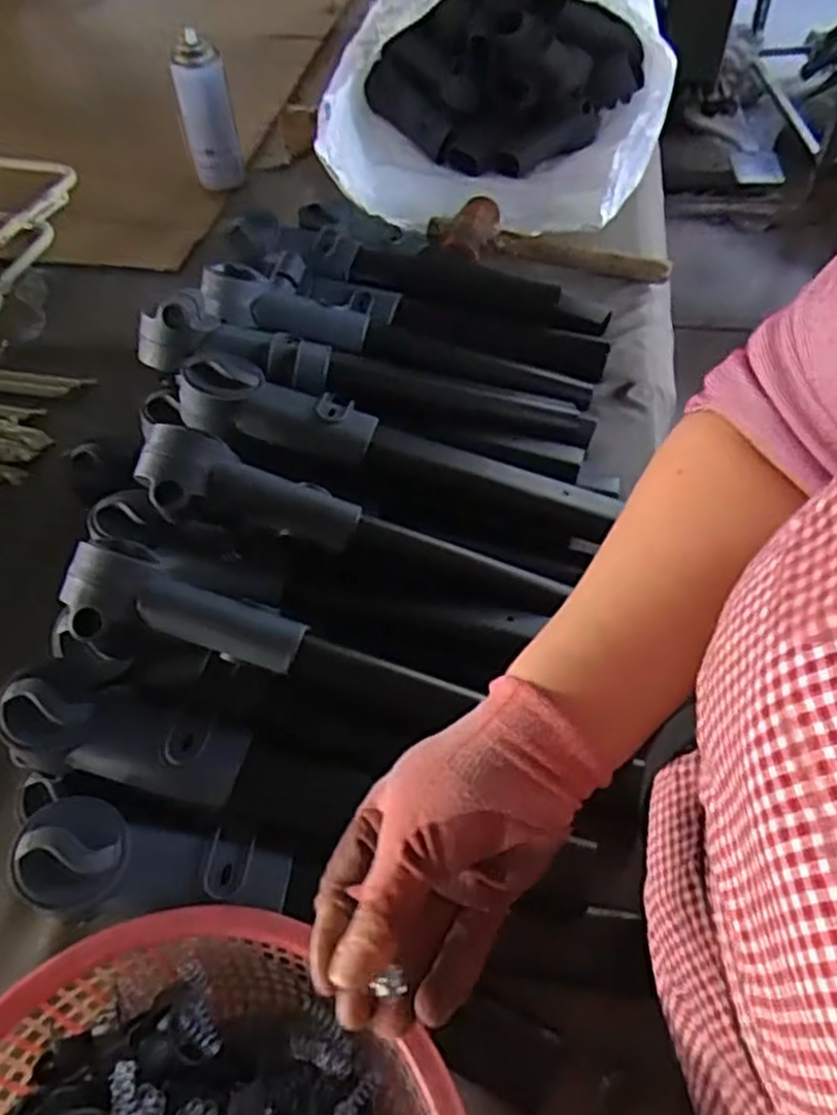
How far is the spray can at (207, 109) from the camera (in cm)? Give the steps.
Endpoints: (188, 26), (224, 191)
Real size ≈ 22.0 cm
Apparent size = sqrt((224 - 188)^2 + (191 - 26)^2) = 169 px
Focal length ≈ 780 px
Distance from the camera = focal length * real size / apparent size = 780 * 22.0 / 169 = 101.5 cm
